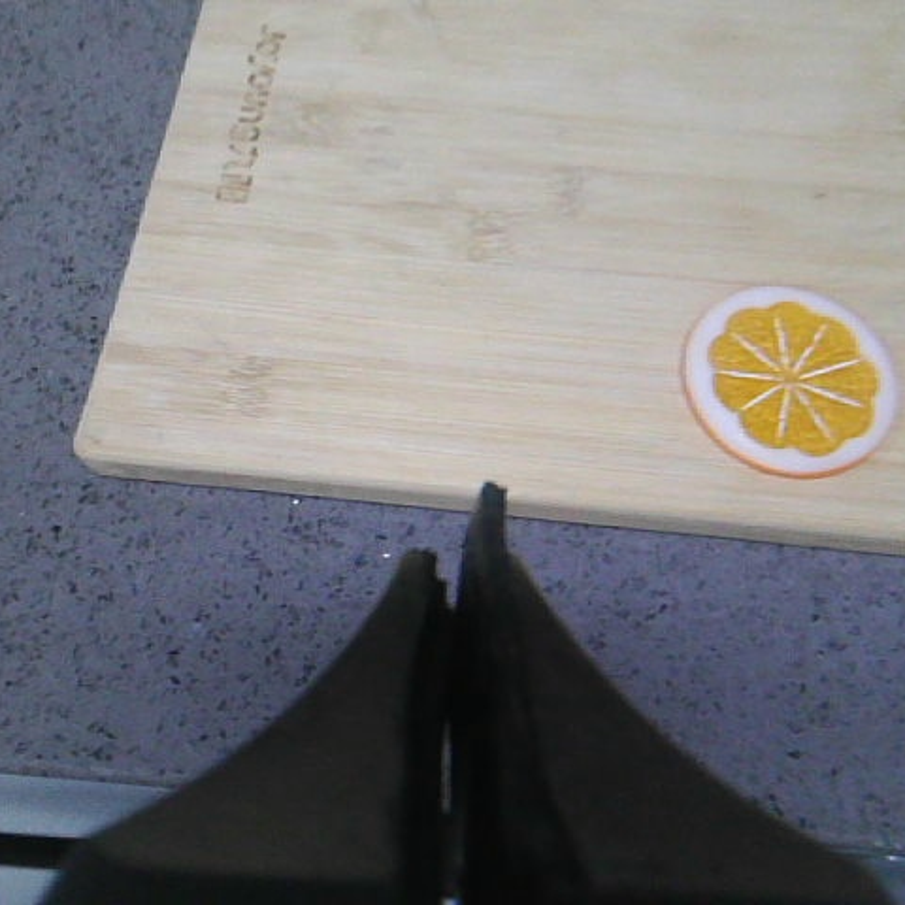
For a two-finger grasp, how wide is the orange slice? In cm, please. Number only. 5.7
